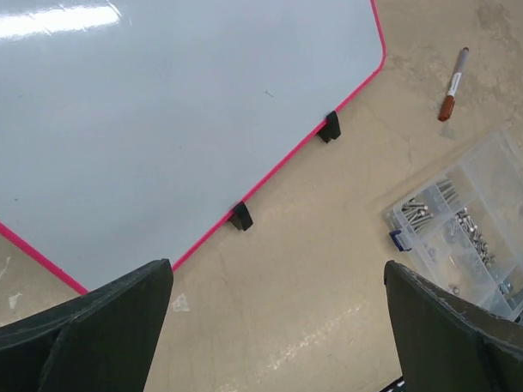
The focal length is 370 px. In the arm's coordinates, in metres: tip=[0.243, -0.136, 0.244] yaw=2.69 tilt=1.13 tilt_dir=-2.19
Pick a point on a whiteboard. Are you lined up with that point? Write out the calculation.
Whiteboard: pixel (119, 111)
Going straight down, the gripper lands at: (203, 290)
Gap right in the picture ~ -0.082 m
Gap up in the picture ~ 0.124 m
Picture right, in the arm's axes = (cos(yaw), sin(yaw)) = (cos(2.69), sin(2.69)) = (-0.900, 0.436)
Picture up, in the arm's axes = (-sin(yaw), cos(yaw)) = (-0.436, -0.900)
Move = gap right * picture right + gap up * picture up = -0.082 * (-0.900, 0.436) + 0.124 * (-0.436, -0.900) = (0.020, -0.147) m
New position = tip + move = (0.243, -0.136) + (0.020, -0.147) = (0.263, -0.283) m
Length of the move = sqrt(0.020**2 + (-0.147)**2) = 0.148 m
Lined up (within 0.02 m)? 0.148 >= 0.02, so no
